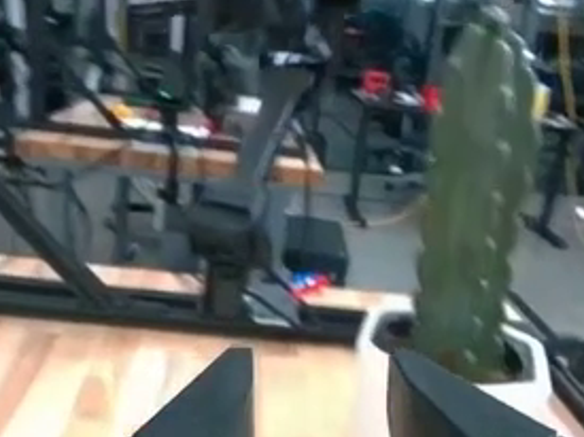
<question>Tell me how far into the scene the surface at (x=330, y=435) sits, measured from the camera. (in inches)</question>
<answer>23.9 in.</answer>
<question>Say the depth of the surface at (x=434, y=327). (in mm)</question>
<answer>486 mm.</answer>
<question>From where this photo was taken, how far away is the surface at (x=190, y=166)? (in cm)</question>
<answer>174.1 cm.</answer>
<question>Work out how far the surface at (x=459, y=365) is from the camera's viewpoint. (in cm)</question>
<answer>47.9 cm.</answer>
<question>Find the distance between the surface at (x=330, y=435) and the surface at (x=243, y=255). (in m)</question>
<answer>0.242 m.</answer>
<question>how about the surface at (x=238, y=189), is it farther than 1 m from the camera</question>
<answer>No.</answer>
